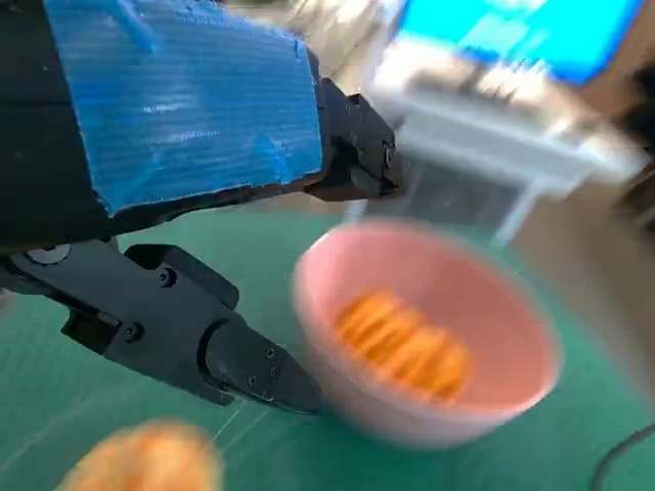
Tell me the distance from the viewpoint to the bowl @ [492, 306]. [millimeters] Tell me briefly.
The bowl @ [492, 306] is at a depth of 355 millimeters.
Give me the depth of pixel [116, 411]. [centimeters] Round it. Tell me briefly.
Pixel [116, 411] has a depth from the camera of 27 centimeters.
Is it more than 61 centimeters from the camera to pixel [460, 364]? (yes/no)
no
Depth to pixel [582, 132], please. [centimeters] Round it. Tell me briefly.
The distance from the camera to pixel [582, 132] is 113 centimeters.
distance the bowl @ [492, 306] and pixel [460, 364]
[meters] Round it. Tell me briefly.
The real-world distance between the bowl @ [492, 306] and pixel [460, 364] is approximately 0.07 meters.
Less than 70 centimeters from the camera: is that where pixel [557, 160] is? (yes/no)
no
